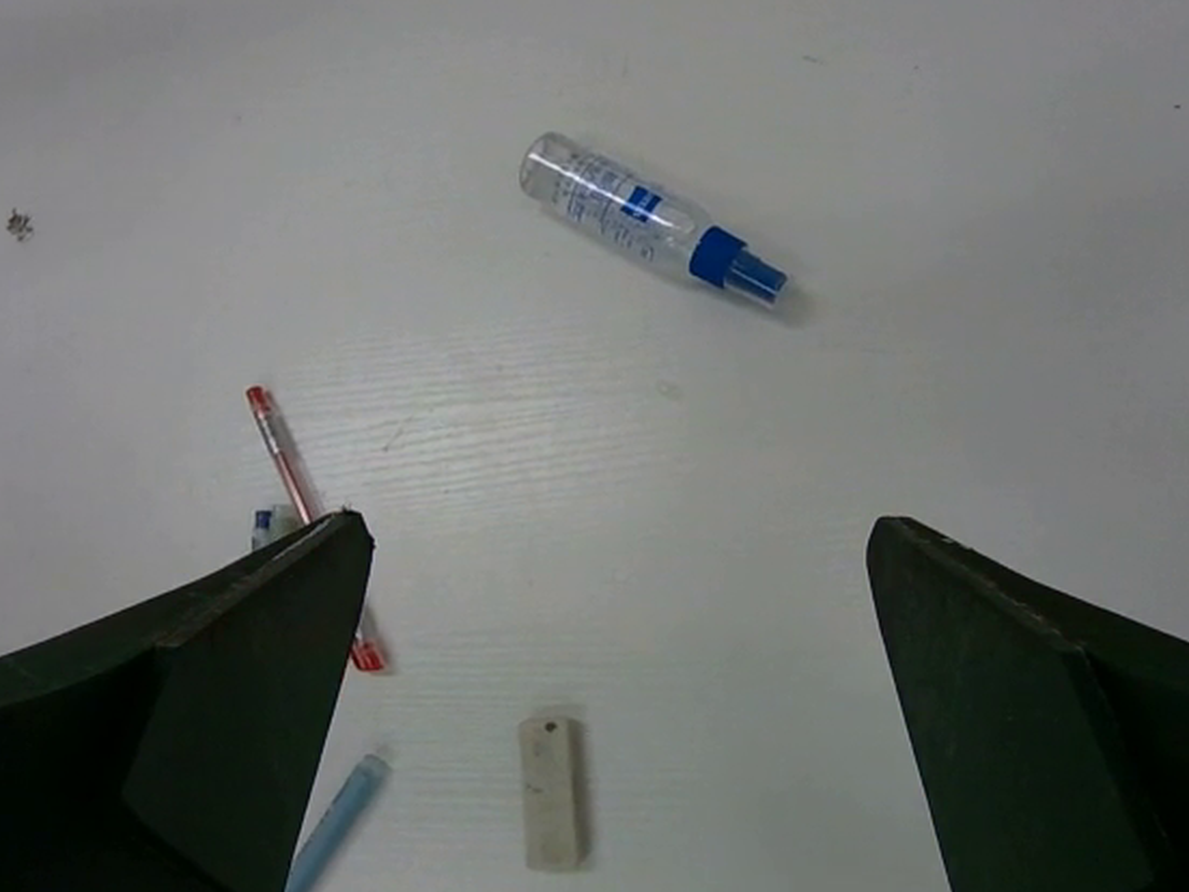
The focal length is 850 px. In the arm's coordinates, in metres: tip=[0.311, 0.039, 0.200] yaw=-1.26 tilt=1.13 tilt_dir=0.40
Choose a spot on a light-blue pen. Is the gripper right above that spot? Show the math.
Light-blue pen: pixel (369, 774)
Spot straight below the gripper: (722, 597)
Error right in the image ≈ -0.147 m
Error up in the image ≈ -0.069 m
Image right, in the arm's axes = (cos(yaw), sin(yaw)) = (cos(-1.26), sin(-1.26)) = (0.306, -0.952)
Image up, in the arm's axes = (-sin(yaw), cos(yaw)) = (0.952, 0.306)
Move = error right × image right + error up × image up = -0.147 × (0.306, -0.952) + (-0.069) × (0.952, 0.306) = (-0.111, 0.119) m
New position = tip + move = (0.311, 0.039) + (-0.111, 0.119) = (0.200, 0.158) m
Distance to move = √((-0.111)² + 0.119²) = 0.163 m
Lined up (within 0.02 m)? 0.163 ≥ 0.02, so no
